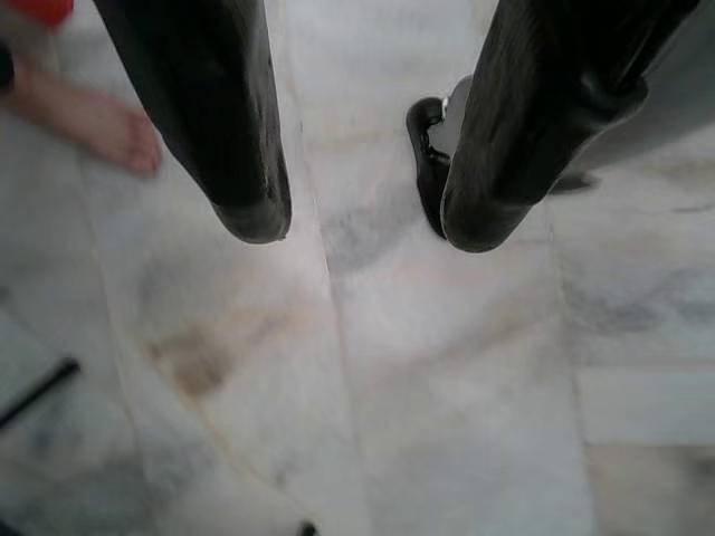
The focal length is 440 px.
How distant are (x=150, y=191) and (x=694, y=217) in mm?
765

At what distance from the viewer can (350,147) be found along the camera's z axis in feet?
2.017

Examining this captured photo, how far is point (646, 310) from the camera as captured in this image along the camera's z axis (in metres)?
0.618

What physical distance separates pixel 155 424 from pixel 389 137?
0.528 meters

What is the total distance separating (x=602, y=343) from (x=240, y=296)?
516mm

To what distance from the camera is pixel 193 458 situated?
635 mm

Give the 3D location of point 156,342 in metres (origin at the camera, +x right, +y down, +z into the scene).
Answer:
(-0.288, 0.096, 0.632)

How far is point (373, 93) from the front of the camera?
611 millimetres

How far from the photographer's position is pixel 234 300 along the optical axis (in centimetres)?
62.7

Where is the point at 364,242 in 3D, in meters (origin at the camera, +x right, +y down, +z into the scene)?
(0.010, -0.045, 0.621)

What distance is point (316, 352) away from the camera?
2.063 ft

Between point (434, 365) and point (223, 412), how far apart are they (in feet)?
1.008

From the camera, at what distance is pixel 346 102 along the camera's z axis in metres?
0.611

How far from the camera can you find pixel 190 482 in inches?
25.11

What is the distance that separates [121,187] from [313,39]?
0.342m

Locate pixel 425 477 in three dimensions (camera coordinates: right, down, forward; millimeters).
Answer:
(96, 291, 632)

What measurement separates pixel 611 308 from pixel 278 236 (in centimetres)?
64.2

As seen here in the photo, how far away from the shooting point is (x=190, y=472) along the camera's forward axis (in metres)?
0.637
